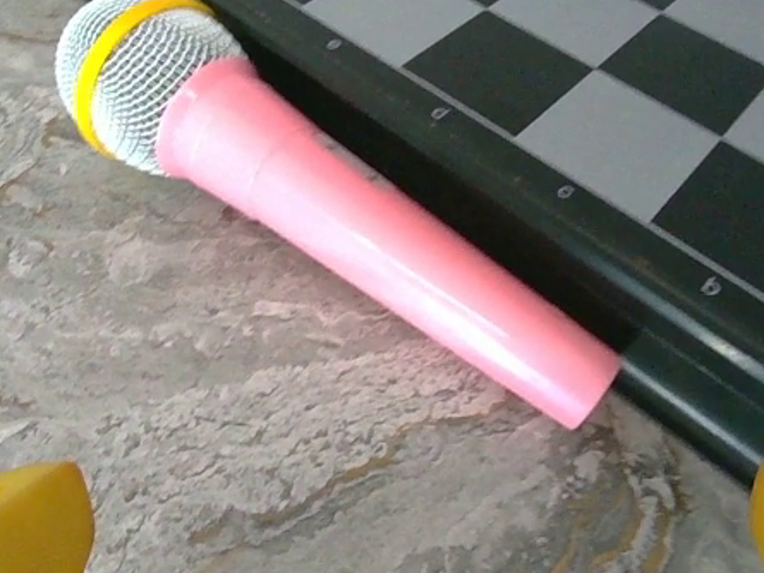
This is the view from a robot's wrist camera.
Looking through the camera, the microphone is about 7 inches away.
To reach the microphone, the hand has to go left.
